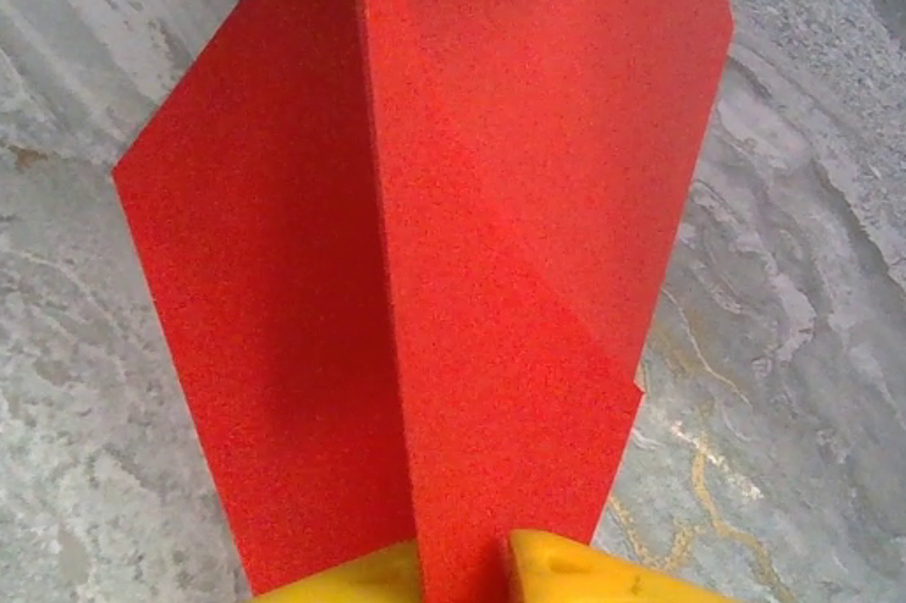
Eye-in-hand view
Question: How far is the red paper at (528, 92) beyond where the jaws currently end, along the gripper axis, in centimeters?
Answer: 4.8 centimeters.

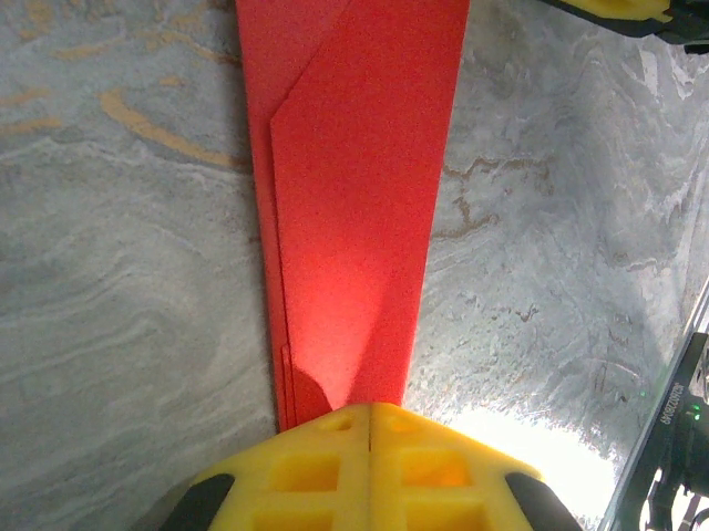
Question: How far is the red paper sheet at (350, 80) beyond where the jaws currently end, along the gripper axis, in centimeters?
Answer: 2.1 centimeters.

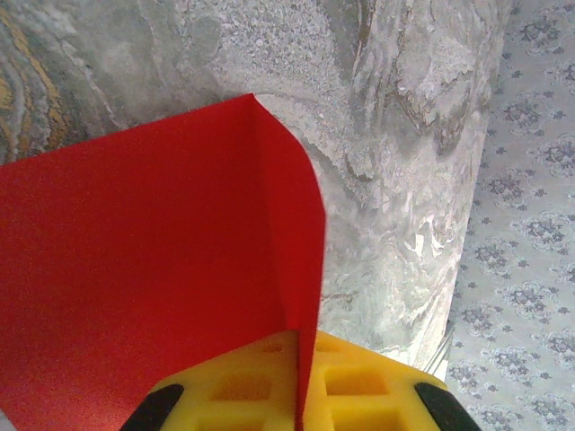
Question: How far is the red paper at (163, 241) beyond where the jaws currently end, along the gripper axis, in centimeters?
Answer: 2.1 centimeters.

